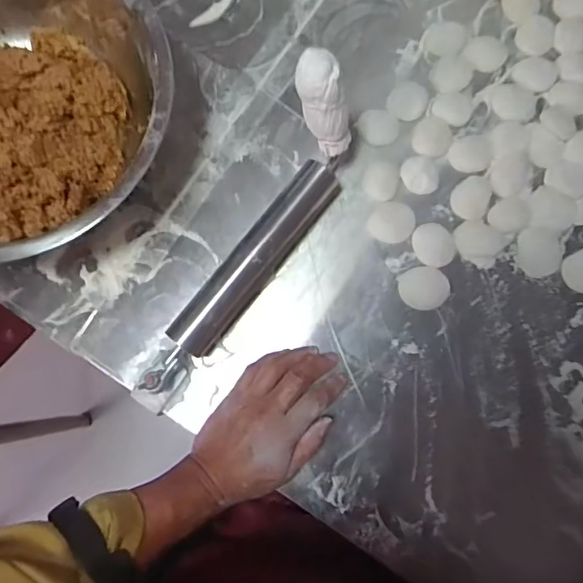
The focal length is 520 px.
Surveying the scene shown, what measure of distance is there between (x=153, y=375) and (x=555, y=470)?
34.6 cm

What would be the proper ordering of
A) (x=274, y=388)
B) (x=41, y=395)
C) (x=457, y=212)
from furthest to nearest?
(x=41, y=395) → (x=457, y=212) → (x=274, y=388)

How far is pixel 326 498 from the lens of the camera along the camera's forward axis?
0.441 m

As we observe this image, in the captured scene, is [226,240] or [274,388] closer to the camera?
[274,388]

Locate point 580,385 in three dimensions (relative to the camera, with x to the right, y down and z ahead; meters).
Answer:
(0.247, 0.080, 0.443)

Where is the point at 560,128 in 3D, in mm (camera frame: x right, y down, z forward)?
(246, -149, 473)

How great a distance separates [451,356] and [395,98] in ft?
0.816

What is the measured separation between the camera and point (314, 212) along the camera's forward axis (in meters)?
0.470

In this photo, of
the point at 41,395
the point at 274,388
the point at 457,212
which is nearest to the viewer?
the point at 274,388

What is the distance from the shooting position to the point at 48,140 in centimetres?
47.3

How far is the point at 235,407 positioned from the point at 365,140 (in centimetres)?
27.3

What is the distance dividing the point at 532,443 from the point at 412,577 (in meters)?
0.150

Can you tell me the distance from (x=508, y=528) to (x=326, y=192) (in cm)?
32.5

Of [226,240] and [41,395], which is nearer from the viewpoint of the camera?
[226,240]

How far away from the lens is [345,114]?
16.31 inches

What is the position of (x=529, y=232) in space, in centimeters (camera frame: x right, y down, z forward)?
(21.3, -5.3, 46.4)

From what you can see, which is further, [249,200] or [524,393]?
[249,200]

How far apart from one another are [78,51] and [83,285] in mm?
223

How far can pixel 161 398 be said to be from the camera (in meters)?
0.452

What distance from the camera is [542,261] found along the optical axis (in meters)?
0.462

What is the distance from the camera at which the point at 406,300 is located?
46.0 centimetres

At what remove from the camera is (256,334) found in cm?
46.7

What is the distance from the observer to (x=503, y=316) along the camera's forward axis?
0.453 metres
